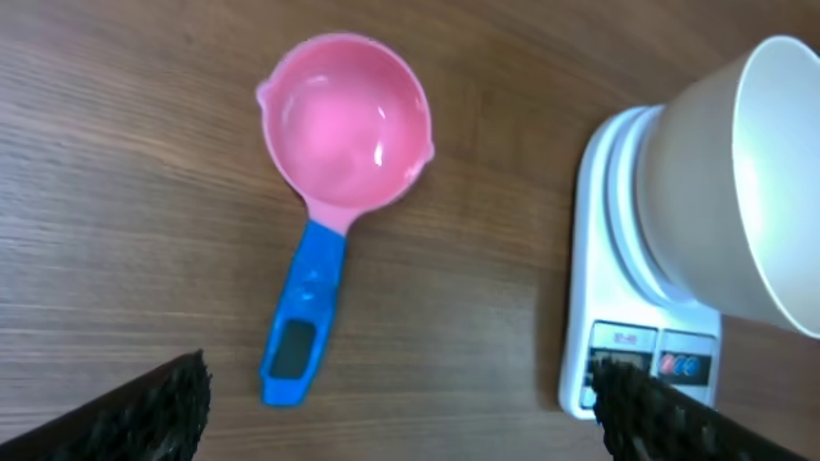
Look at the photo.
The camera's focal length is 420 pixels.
Question: Splitting the image down the middle, would the left piece hold more or less of the white bowl located at <756, 181> than the right piece?
Answer: Less.

Question: Suppose a camera move to centre the white scale located at <627, 346> is too small. Which side of centre will the white scale located at <627, 346> still be on, left or right?
Answer: Right.

